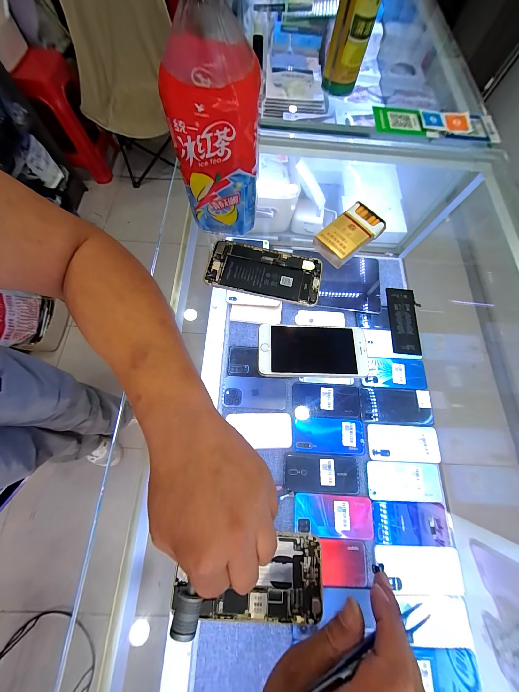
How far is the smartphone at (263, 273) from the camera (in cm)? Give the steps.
Edges: (209, 260), (320, 284)
Actual span across the view ≈ 15.8 cm
Apparent span = √((320 − 209)² + (284 − 260)²) = 114 px
Focal length ≈ 230 px
Depth = focal length × actual span ÷ apparent span = 230 × 15.8 ÷ 114 = 31.9 cm
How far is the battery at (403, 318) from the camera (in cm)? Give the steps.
Edges: (400, 289), (407, 355)
Actual span across the view ≈ 8.9 cm
Apparent span = √((407 − 400)² + (355 − 289)²) = 66 px
Depth = focal length × actual span ÷ apparent span = 230 × 8.9 ÷ 66 = 31.0 cm
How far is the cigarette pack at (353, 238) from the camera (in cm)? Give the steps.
Edges: (321, 256), (375, 213)
Actual span across the view ≈ 9.7 cm
Apparent span = √((375 − 321)² + (256 − 213)²) = 69 px
Depth = focal length × actual span ÷ apparent span = 230 × 9.7 ÷ 69 = 32.3 cm
